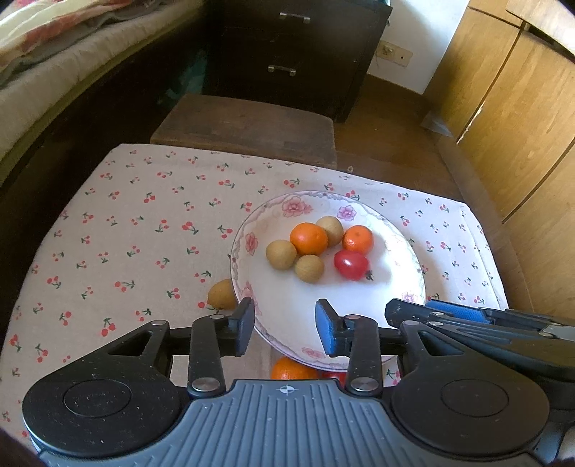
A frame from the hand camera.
Query: Give me the range from the camera to the dark drawer chest seen at (295, 54). Report lengths in mm. No need to be exact.
Result: 706 millimetres
Query: Say how far point (443, 120) is from the white flowered plate seen at (403, 262). Report lengths in mm. No need to be exact.
Result: 1073 millimetres
Query: distance from camera to the red tomato seen at (351, 264)? Report lengths in mm. No need to be exact.
Result: 241 millimetres
Query: Please compute the straight-line distance between the red tomato seen at (351, 264) and the dark wooden stool seen at (248, 129). Report lengths in mm. No need to be exact.
Result: 261 millimetres
Query: So how far away from us is the dark wooden stool seen at (248, 129) in this picture? Report lengths in mm. No need to be exact.
Result: 376 millimetres
Query: Say the depth of the white flowered plate seen at (403, 262). Report lengths in mm. No need to be exact.
Result: 261 millimetres
Query: What is the depth value of point (443, 120)? Report lengths in mm. No need to be exact.
Result: 962 millimetres
